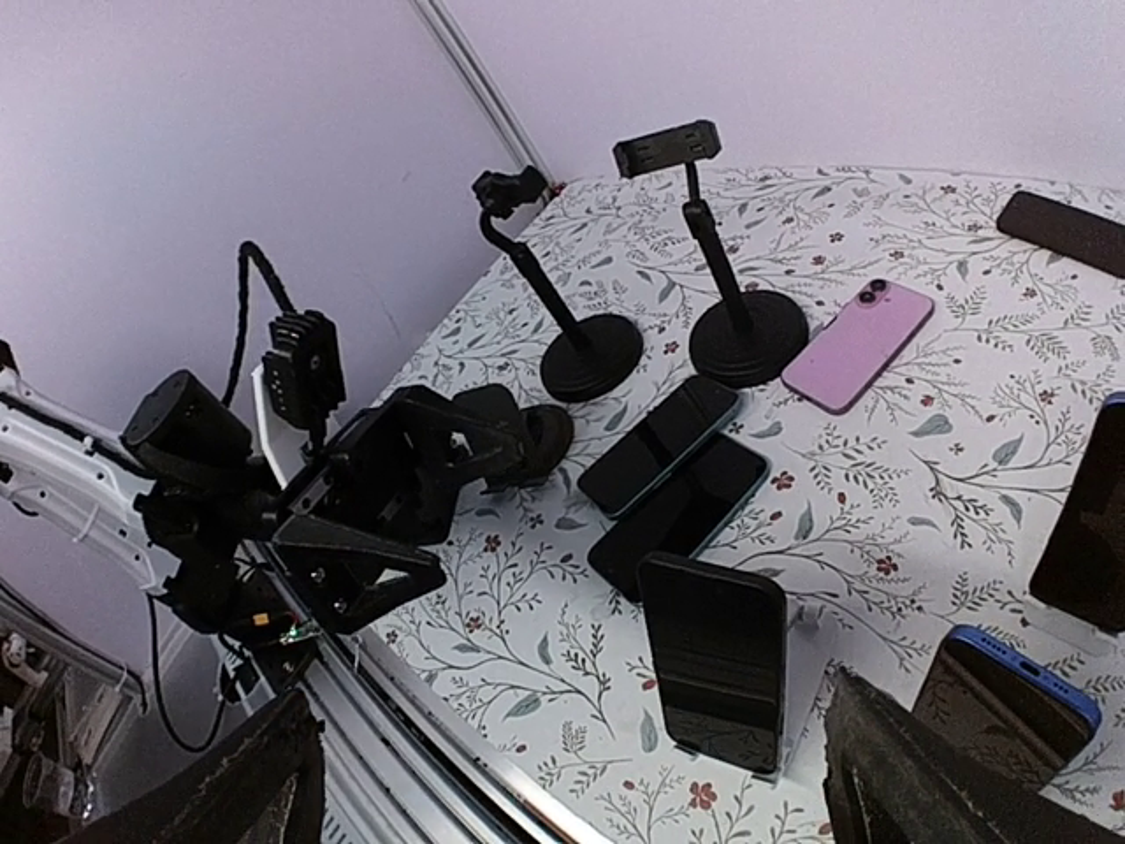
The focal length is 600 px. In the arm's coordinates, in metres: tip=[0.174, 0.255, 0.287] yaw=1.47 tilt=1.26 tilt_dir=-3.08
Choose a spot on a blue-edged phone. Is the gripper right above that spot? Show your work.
Blue-edged phone: at (990, 702)
Where the gripper would land: (805, 813)
Error right in the image ≈ 0.095 m
Error up in the image ≈ 0.010 m
Image right, in the arm's axes = (cos(yaw), sin(yaw)) = (cos(1.47), sin(1.47)) = (0.101, 0.995)
Image up, in the arm's axes = (-sin(yaw), cos(yaw)) = (-0.995, 0.101)
Move = error right × image right + error up × image up = 0.095 × (0.101, 0.995) + 0.010 × (-0.995, 0.101) = (0.000, 0.096) m
Target = tip + move = (0.174, 0.255) + (0.000, 0.096) = (0.174, 0.351) m
Length of the move = √(0.000² + 0.096²) = 0.096 m
Lined up (within 0.02 m)? 0.096 ≥ 0.02, so no
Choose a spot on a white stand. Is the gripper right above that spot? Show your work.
White stand: at (1057, 623)
Where the gripper would land: (805, 813)
Error right in the image ≈ 0.176 m
Error up in the image ≈ 0.060 m
Image right, in the arm's axes = (cos(yaw), sin(yaw)) = (cos(1.47), sin(1.47)) = (0.101, 0.995)
Image up, in the arm's axes = (-sin(yaw), cos(yaw)) = (-0.995, 0.101)
Move = error right × image right + error up × image up = 0.176 × (0.101, 0.995) + 0.060 × (-0.995, 0.101) = (-0.042, 0.181) m
Target = tip + move = (0.174, 0.255) + (-0.042, 0.181) = (0.132, 0.436) m
Length of the move = √((-0.042)² + 0.181²) = 0.186 m
Lined up (within 0.02 m)? 0.186 ≥ 0.02, so no
